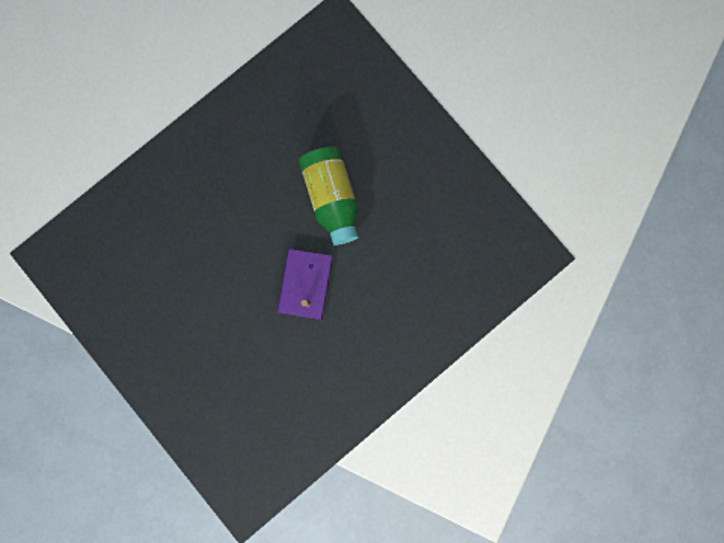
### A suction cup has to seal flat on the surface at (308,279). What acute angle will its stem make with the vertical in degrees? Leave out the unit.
0

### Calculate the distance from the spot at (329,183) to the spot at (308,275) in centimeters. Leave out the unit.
11.2

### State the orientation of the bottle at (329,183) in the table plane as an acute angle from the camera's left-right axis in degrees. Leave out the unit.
73

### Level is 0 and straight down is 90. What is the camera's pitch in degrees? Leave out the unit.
84

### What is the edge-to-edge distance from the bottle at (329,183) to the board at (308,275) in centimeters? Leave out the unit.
1.4

